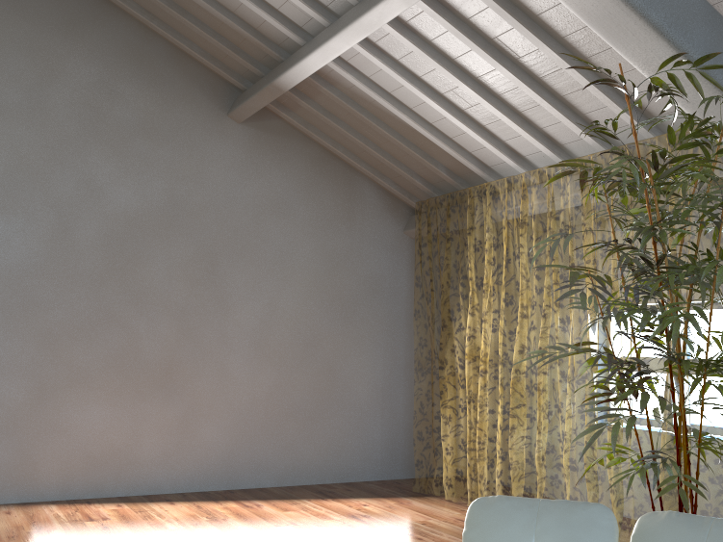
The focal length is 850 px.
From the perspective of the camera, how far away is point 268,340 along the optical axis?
24.8ft

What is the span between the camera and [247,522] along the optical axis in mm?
5984

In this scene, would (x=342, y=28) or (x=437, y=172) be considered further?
(x=437, y=172)

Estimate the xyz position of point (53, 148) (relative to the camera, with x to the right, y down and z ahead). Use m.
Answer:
(-2.45, -0.97, 6.85)

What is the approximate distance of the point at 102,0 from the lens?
7114 millimetres

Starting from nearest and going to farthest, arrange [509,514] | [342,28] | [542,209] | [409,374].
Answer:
[509,514], [342,28], [409,374], [542,209]

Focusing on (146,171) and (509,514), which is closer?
(509,514)

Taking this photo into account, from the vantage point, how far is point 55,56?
6.91 metres

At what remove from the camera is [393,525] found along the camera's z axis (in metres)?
5.97

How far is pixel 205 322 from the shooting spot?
7.31 metres

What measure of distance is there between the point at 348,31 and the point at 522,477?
18702mm

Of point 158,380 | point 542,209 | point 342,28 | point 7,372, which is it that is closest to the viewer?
point 342,28

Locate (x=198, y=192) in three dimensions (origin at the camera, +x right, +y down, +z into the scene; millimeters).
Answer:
(-1395, -675, 7366)

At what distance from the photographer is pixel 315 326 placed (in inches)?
306

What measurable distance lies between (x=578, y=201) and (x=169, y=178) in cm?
899

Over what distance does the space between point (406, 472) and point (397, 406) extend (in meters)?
0.63

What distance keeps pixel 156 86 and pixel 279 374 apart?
2.69 metres

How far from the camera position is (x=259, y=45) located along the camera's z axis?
21.5 feet

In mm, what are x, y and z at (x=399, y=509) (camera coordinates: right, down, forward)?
(291, 1845, 6539)

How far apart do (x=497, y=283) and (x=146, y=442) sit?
10.9 m

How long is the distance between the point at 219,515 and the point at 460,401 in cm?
1038

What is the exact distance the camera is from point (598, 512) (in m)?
2.60
